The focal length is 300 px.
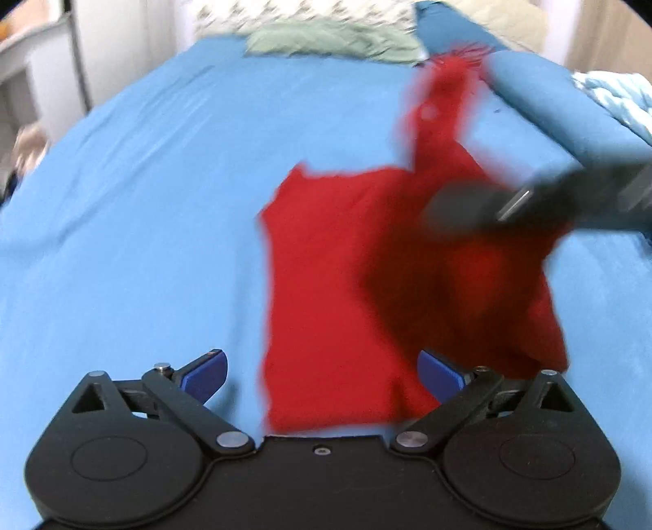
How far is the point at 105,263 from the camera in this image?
0.751 ft

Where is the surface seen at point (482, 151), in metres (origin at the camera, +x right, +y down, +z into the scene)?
(0.276, -0.232, 0.439)

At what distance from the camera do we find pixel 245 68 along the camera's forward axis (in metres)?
0.641

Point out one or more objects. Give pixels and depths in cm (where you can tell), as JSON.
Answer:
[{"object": "blue bed sheet", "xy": [142, 203], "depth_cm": 28.1}, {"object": "small red garment", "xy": [338, 261], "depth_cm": 24.7}, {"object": "dark blue pillow", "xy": [542, 101], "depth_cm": 56.4}, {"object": "green cloth", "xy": [326, 40], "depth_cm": 78.6}, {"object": "pale patterned pillow", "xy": [305, 13]}]

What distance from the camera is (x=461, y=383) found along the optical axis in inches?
3.78

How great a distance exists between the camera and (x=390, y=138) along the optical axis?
415mm

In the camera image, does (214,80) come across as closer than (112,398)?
No

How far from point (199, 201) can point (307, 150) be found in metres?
0.158

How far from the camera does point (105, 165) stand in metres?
0.321

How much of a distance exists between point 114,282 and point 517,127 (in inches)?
34.04

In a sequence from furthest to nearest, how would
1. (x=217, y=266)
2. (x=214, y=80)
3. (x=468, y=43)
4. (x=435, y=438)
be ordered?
(x=468, y=43), (x=214, y=80), (x=217, y=266), (x=435, y=438)

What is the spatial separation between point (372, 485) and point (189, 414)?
5.0 centimetres

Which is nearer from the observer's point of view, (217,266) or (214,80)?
(217,266)

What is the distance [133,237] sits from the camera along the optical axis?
250 mm

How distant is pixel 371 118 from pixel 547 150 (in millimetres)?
440

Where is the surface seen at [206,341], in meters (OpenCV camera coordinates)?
(-0.082, 0.040, 0.197)

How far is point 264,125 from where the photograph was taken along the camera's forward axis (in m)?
0.407

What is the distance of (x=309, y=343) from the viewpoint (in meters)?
0.204
